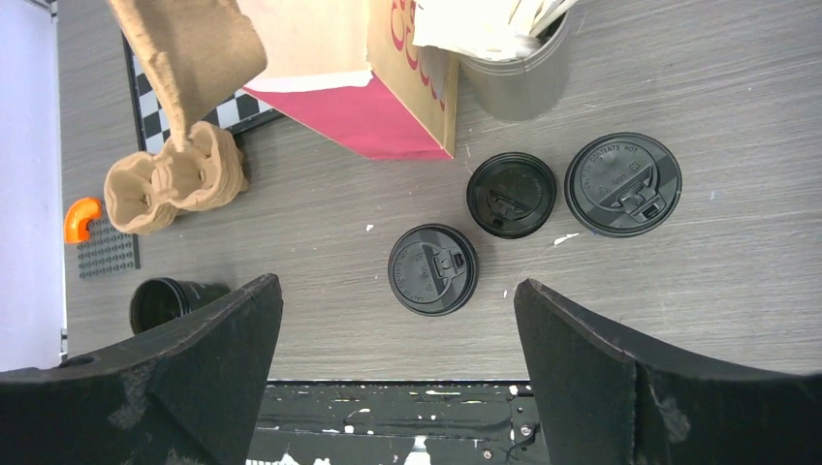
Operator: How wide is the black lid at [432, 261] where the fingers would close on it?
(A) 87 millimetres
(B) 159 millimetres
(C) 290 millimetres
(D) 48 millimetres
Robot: A
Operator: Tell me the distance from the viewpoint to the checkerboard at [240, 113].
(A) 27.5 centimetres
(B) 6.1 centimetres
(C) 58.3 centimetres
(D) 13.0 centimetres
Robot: C
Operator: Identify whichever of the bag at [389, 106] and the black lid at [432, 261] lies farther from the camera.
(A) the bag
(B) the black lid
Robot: B
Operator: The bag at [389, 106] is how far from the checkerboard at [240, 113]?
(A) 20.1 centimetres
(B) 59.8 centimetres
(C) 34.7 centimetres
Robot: C
